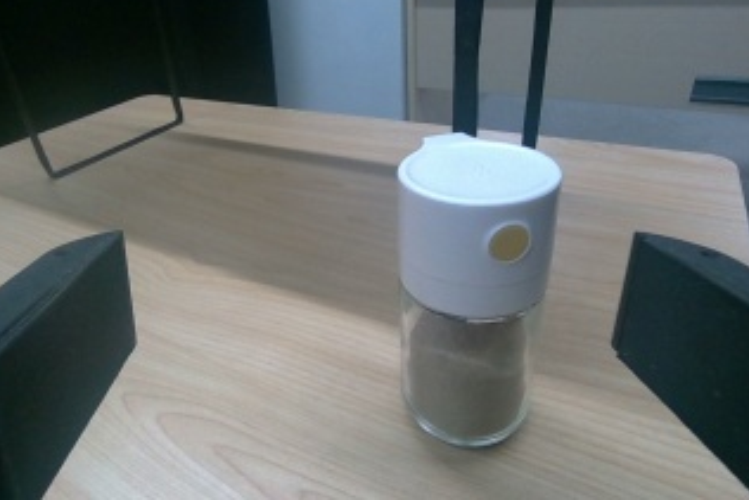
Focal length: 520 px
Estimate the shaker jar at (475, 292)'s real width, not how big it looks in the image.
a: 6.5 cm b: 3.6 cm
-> a
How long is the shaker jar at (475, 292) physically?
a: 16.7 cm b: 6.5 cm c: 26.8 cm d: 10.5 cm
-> a
